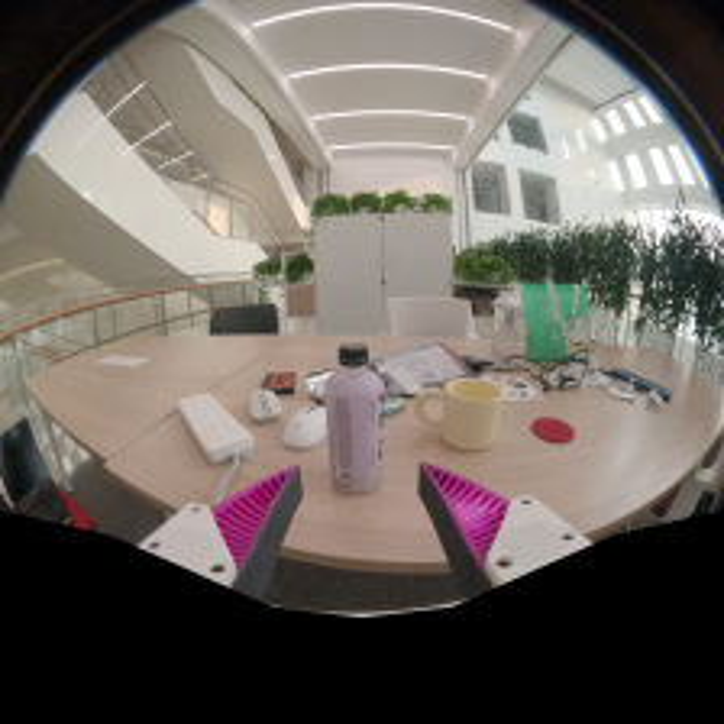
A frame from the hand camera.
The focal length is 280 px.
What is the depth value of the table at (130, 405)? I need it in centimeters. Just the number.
50.3
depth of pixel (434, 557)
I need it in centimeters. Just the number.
21.3
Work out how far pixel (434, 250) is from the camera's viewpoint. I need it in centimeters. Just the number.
297.5
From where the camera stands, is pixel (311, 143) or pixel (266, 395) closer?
pixel (266, 395)
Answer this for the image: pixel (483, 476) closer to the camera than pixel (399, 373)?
yes
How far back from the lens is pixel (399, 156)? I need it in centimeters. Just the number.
655.3
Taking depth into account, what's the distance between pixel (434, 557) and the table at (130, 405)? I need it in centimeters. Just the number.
70.4
